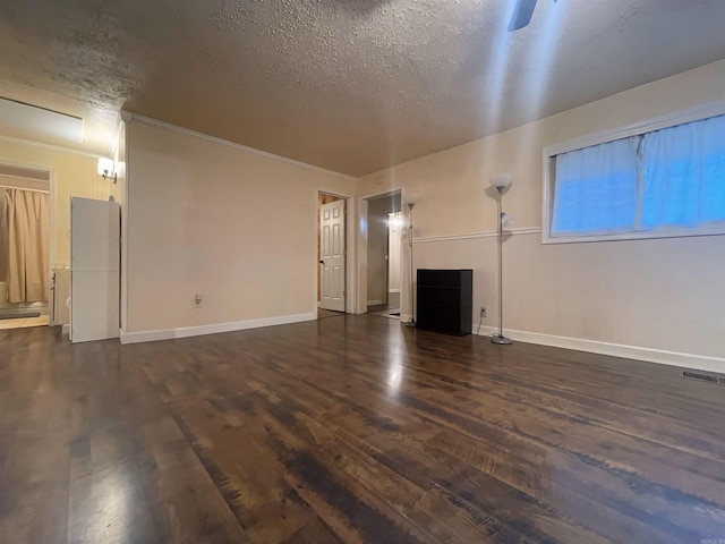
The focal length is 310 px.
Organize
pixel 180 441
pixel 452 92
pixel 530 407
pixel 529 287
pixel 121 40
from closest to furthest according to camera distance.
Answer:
pixel 180 441 < pixel 530 407 < pixel 121 40 < pixel 452 92 < pixel 529 287

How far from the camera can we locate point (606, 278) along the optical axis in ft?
9.78

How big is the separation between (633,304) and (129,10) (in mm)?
4549

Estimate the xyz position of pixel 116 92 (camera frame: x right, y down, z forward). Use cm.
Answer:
(-234, -171, 291)

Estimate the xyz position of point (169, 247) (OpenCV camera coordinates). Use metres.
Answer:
(-2.26, -0.29, 3.59)

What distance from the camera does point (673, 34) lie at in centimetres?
216

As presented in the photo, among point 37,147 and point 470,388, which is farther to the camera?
point 37,147

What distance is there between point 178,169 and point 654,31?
4515 mm

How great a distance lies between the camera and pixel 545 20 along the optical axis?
6.68 feet

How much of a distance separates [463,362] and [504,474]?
153 centimetres

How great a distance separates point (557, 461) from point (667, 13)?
9.19ft

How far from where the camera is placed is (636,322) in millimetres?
2814

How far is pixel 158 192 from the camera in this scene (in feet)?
11.5

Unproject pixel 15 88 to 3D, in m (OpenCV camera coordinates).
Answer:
(-3.31, -1.74, 2.92)

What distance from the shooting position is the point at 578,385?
2.16 metres

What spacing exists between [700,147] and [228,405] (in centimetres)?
408

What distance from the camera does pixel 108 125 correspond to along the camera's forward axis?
3711 mm

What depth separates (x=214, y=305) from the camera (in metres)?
3.93

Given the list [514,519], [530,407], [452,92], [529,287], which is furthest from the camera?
[529,287]

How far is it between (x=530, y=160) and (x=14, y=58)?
487 centimetres

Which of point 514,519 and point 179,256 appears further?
point 179,256

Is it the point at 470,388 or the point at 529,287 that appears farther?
the point at 529,287

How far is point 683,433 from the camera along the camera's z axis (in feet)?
4.99
